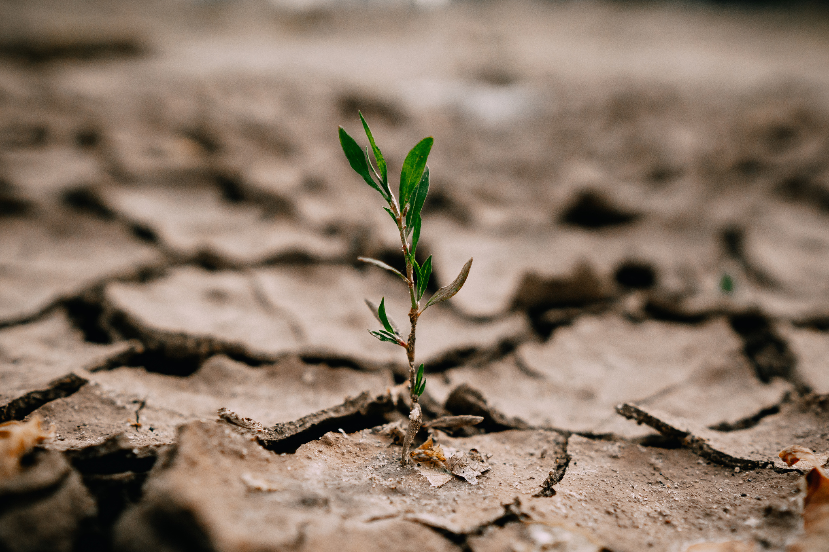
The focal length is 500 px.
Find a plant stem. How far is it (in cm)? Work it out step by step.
Pixel: (409, 343)
Opposite edges: (394, 207), (407, 463)
Apparent span = √((407 - 394)² + (463 - 207)²) = 256 px
Physical span ≈ 6.8 cm
Distance = focal length × physical span / apparent span = 500 × 6.8 / 256 = 13.3 cm
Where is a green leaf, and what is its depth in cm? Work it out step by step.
Pixel: (377, 156)
Opposite edges: (358, 111), (390, 196)
Apparent span = √((390 - 358)² + (196 - 111)²) = 91 px
Physical span ≈ 2.3 cm
Distance = focal length × physical span / apparent span = 500 × 2.3 / 91 = 12.6 cm
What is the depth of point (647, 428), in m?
0.162
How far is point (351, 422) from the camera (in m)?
0.154
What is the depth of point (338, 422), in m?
0.151
